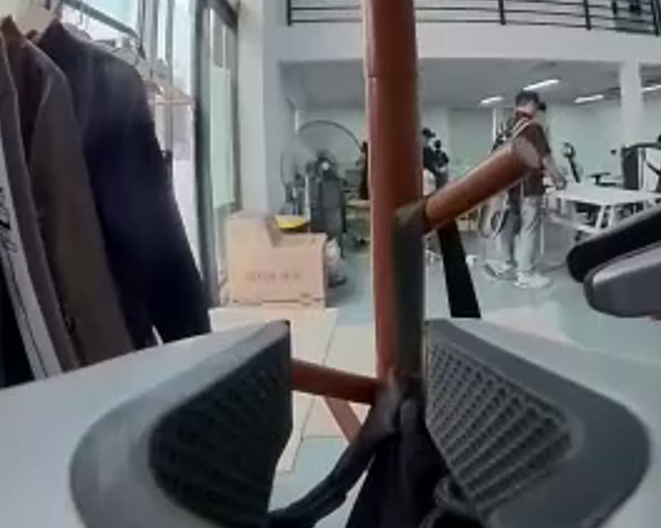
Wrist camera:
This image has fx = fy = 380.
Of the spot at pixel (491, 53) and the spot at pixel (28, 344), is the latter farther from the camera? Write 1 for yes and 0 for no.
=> 0
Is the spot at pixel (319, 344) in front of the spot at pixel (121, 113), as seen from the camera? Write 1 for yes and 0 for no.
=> 0
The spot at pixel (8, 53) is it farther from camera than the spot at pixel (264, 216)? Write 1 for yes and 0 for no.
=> 0
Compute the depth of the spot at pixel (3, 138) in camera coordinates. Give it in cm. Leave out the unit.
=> 32.3
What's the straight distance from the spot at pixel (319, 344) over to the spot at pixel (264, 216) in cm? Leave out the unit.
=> 107.3
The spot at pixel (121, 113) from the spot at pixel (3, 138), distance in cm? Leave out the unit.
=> 28.3
